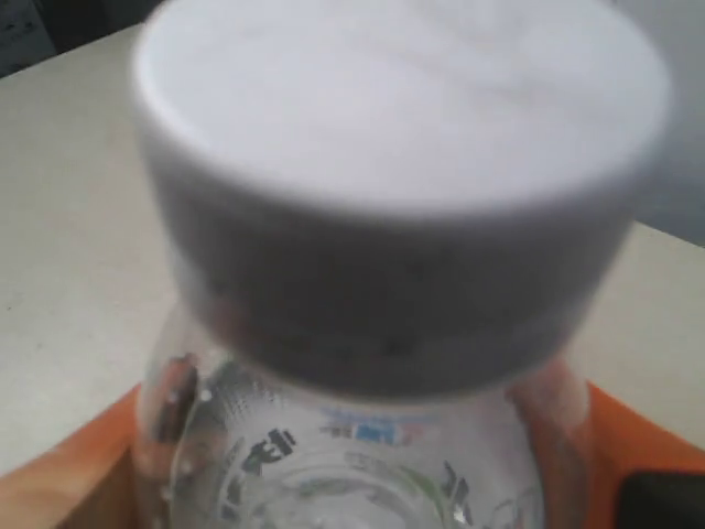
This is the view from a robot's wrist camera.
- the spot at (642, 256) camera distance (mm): 507
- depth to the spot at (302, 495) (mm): 68
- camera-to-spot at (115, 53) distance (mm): 813
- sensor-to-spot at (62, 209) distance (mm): 559
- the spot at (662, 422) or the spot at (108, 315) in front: spot at (662, 422)
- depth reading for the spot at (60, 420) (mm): 393
